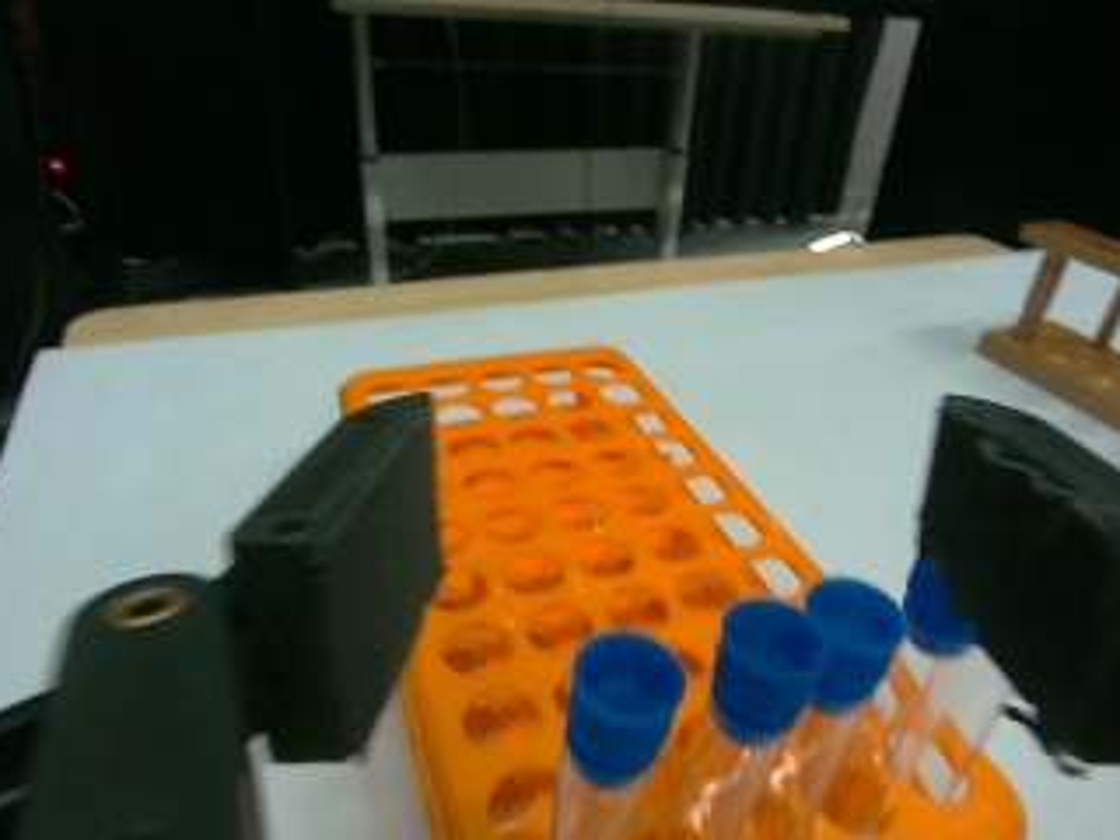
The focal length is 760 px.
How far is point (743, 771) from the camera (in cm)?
12.8
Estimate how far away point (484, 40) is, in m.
1.903
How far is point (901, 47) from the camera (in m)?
2.566
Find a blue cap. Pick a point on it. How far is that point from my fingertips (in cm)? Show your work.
Where the fingertips would meet: pixel (677, 471), depth ≈ 11.4 cm
Blue cap: pixel (855, 614), depth ≈ 12.2 cm
Ahead = object depth - fingertip depth = 12.2 - 11.4 = 0.8 cm
Right of the fingertips ≈ 2.9 cm
Down from the fingertips ≈ 2.3 cm
Straight-line distance = √(ahead² + right² + down²) = √(0.8² + 2.9² + 2.3²) = 3.8 cm
